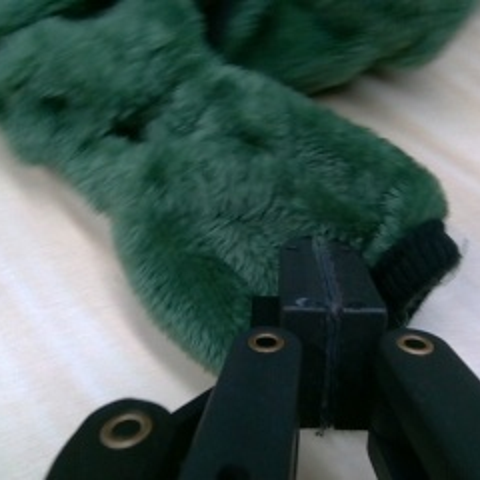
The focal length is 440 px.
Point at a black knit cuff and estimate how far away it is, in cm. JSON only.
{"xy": [419, 261], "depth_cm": 8.7}
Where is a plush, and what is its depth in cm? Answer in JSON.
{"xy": [229, 159], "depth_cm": 9.7}
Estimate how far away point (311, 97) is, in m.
0.140
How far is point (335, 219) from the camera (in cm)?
9.4
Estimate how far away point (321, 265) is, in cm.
8.5
